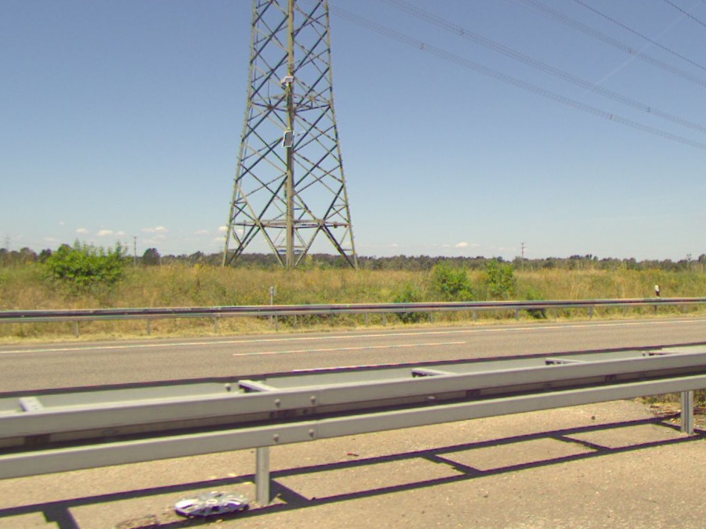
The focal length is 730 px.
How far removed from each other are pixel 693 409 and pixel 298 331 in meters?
14.0

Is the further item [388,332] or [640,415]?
[388,332]

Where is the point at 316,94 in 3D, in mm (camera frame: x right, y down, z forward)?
(-2228, -10276, 45813)

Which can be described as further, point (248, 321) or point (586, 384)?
point (248, 321)

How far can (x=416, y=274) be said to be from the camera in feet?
102

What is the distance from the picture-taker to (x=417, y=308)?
28259mm

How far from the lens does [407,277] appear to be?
30890 millimetres

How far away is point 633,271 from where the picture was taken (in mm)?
37614

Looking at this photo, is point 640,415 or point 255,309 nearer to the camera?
point 640,415

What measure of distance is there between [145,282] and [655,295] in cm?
2138

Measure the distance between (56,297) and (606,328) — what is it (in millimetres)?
16878

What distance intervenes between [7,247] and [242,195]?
2045cm

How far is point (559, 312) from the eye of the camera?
28836 millimetres

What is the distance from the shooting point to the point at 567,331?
60.3 feet

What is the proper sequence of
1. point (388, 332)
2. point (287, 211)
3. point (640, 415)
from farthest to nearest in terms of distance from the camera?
point (287, 211)
point (388, 332)
point (640, 415)

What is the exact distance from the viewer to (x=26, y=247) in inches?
1038

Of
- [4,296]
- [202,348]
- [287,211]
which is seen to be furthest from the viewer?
[287,211]

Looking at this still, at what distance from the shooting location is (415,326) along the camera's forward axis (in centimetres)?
2175

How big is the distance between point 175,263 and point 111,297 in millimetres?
3285

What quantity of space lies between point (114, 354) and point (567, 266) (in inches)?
1049

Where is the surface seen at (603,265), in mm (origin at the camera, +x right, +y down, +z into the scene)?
(13225, 71, 37835)

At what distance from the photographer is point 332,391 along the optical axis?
441 cm

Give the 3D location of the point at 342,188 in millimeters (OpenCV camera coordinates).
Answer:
(-632, -4724, 46808)
